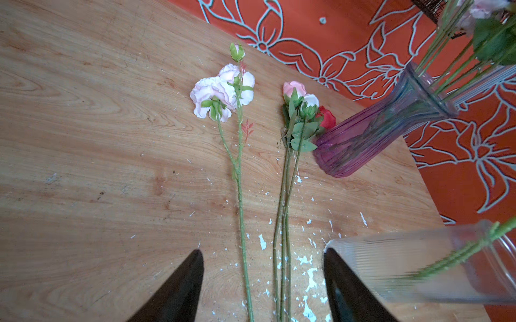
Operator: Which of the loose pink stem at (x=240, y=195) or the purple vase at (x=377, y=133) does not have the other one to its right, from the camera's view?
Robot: The purple vase
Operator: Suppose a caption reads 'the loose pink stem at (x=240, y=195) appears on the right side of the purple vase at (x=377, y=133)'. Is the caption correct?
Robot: No
